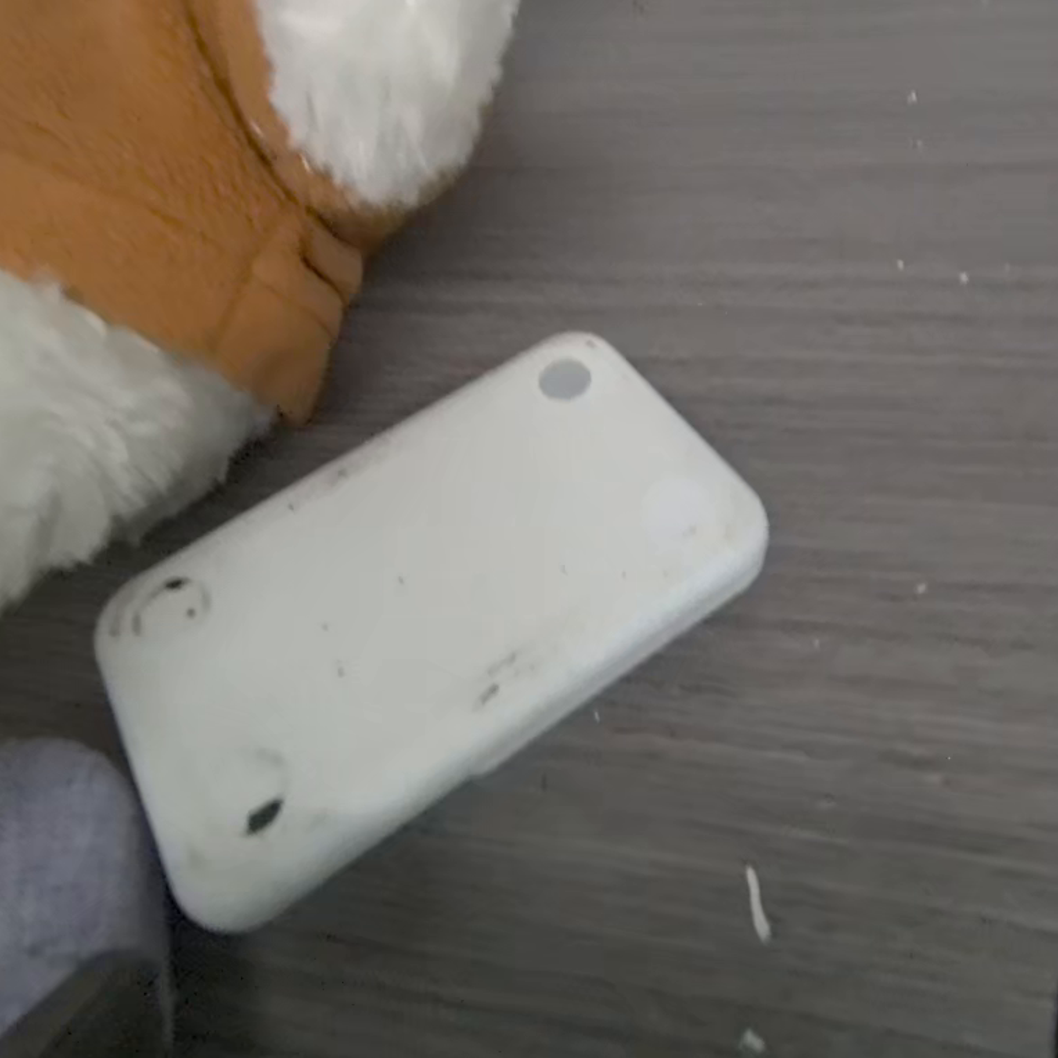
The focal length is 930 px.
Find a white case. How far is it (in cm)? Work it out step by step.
Position in the image: (352, 650)
Endpoints: (140, 790), (684, 422)
Size in the image = sqrt((684 - 140)^2 + (790 - 422)^2) = 657 px
Actual size: about 10.7 cm
Depth = focal length * actual size / size in the image = 930 * 10.7 / 657 = 15.1 cm
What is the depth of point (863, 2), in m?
0.316
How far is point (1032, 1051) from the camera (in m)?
0.130
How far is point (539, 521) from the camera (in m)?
0.166
